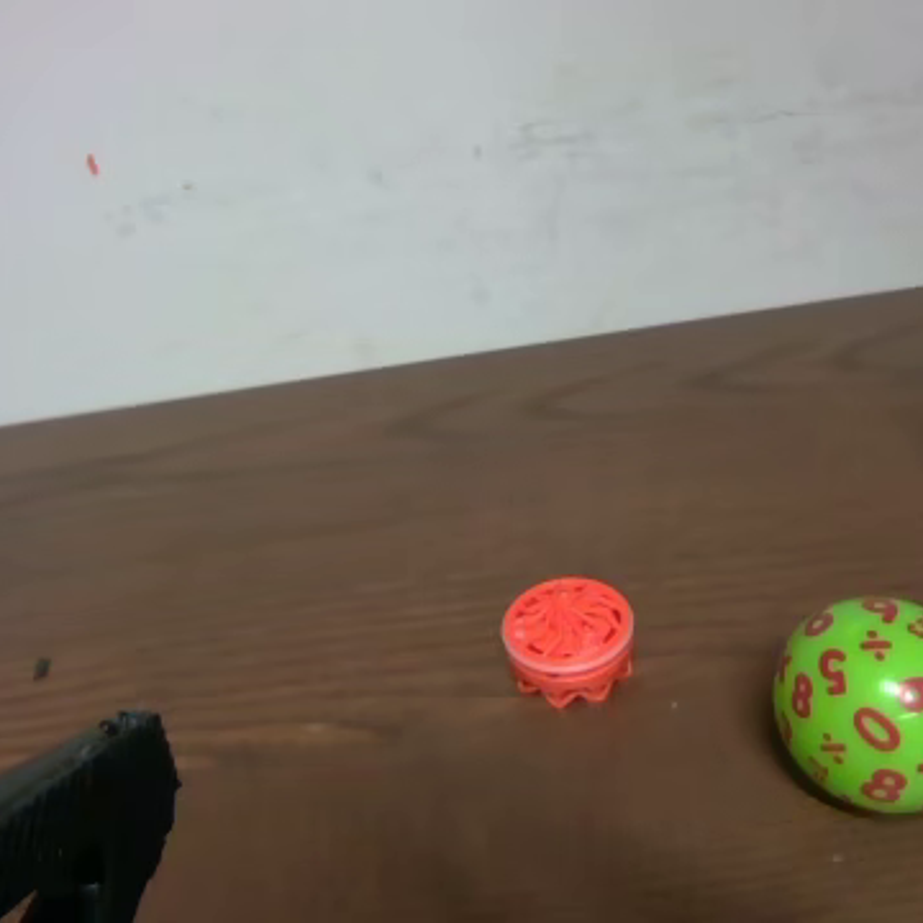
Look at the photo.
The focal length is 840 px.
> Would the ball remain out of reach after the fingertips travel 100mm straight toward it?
Yep.
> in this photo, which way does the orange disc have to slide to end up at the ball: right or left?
Right.
